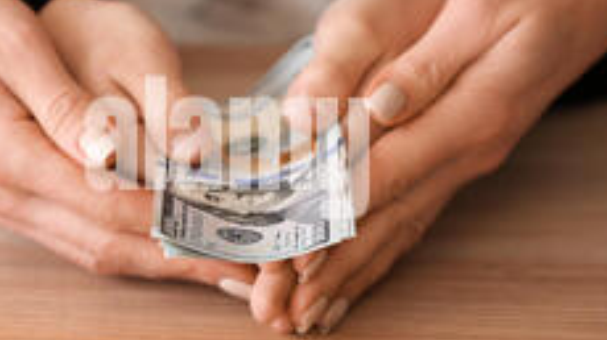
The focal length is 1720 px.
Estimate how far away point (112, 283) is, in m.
0.58
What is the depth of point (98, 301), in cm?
56.8
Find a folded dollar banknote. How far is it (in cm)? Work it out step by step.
Pixel: (257, 183)
Edges: (167, 254), (339, 125)
Span in pixels = sqrt((339 - 167)**2 + (254 - 125)**2) = 215 px
Real span ~ 7.0 cm
Depth = focal length * real span / span in pixels = 1720 * 7.0 / 215 = 56.0 cm
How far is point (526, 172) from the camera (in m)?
0.64
